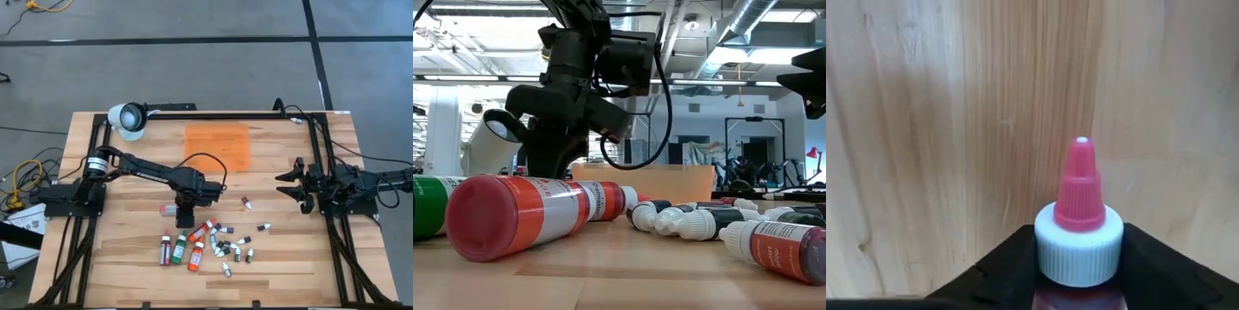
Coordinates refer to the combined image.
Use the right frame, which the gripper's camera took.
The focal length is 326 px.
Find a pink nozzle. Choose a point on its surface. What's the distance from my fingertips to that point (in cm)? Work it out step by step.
Where the fingertips would meet: pixel (1079, 240), depth ≈ 11.0 cm
Pink nozzle: pixel (1078, 186), depth ≈ 8.7 cm
Forward = object depth - fingertip depth = 8.7 - 11.0 = -2.3 cm
Right of the fingertips ≈ -0.2 cm
Down from the fingertips ≈ -1.8 cm
Straight-line distance = √(forward² + right² + down²) = √((-2.3)² + (-0.2)² + (-1.8)²) = 2.9 cm
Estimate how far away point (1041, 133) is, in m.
0.103
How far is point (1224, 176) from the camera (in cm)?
11.8
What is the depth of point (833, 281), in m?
0.122
